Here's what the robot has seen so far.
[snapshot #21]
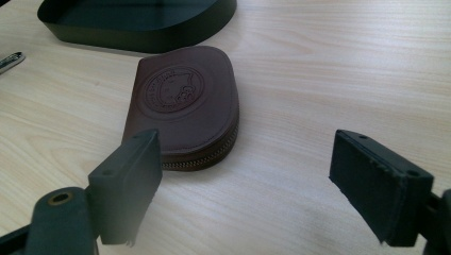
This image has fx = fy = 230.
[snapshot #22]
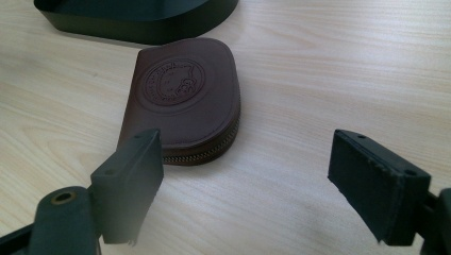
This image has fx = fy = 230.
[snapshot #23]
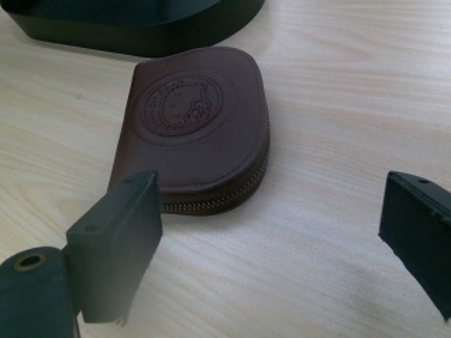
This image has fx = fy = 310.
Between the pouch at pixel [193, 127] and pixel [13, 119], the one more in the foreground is the pouch at pixel [193, 127].
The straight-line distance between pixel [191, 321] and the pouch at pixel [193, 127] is 10 centimetres.
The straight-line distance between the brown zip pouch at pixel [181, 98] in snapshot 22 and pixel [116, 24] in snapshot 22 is 15 centimetres.
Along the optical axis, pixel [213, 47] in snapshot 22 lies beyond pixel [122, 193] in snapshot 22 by 12 centimetres.
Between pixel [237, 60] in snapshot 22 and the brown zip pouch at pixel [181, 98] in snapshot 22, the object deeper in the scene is pixel [237, 60] in snapshot 22.
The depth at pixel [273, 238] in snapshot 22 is 13 centimetres.
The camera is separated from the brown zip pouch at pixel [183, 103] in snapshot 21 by 17 centimetres.
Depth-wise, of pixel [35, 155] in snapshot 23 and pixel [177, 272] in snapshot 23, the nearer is pixel [177, 272] in snapshot 23.
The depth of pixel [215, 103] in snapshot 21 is 16 centimetres.
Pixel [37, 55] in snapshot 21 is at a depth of 31 centimetres.
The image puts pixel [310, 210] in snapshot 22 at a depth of 13 centimetres.
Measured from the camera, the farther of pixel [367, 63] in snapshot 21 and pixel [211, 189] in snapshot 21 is pixel [367, 63] in snapshot 21.
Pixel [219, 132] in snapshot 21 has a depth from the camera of 15 centimetres.
